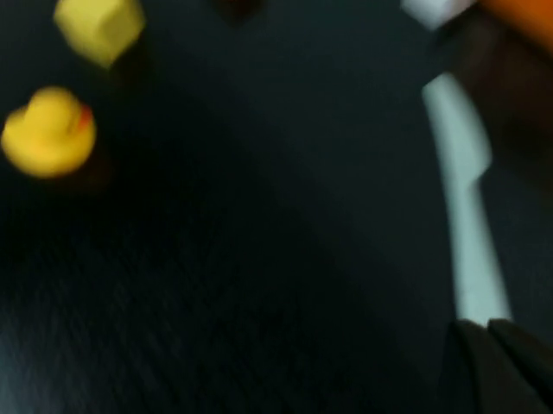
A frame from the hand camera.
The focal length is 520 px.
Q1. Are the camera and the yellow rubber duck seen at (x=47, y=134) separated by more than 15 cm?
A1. Yes

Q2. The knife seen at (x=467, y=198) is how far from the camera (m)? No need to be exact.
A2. I'd say 0.31 m.

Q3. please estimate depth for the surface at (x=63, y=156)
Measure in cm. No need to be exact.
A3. Around 31 cm.

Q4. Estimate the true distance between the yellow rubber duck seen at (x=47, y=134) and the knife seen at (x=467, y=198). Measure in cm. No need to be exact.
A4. About 24 cm.

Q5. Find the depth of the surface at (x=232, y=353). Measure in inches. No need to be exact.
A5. That's 11 in.

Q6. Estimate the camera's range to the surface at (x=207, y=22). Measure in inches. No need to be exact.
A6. Around 14 in.

